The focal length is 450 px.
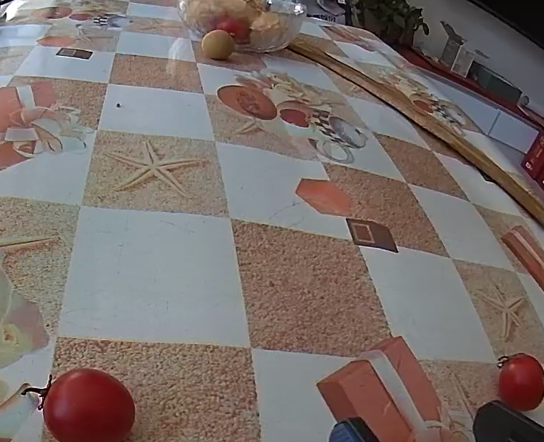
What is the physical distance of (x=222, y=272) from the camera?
0.167 meters

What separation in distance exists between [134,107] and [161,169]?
0.067m

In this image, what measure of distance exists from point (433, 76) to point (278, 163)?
6.818ft

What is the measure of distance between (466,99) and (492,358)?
2.295m

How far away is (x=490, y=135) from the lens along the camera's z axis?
234.2 cm

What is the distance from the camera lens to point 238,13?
0.358m

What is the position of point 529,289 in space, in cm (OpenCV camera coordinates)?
(16.6, 3.3, 24.7)

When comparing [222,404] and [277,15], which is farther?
[277,15]

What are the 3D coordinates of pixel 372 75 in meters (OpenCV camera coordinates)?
(0.117, -0.160, 0.468)

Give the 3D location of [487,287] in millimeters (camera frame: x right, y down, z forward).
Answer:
(123, 31, 229)

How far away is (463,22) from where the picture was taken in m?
2.131

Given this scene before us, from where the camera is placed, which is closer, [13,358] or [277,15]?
[13,358]

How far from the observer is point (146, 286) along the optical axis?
0.149 metres

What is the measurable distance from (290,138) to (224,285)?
0.457 feet

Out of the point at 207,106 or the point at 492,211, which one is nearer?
the point at 207,106

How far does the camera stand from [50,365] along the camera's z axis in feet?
0.375

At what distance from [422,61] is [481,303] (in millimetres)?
2142

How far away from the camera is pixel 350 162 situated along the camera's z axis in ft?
0.904

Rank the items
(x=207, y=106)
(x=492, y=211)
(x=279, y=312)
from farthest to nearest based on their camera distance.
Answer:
(x=492, y=211) > (x=207, y=106) > (x=279, y=312)

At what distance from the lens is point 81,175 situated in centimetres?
18.6

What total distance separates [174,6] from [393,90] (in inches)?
10.30

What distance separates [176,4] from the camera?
493 mm

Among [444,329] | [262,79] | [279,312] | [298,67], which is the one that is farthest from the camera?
[298,67]
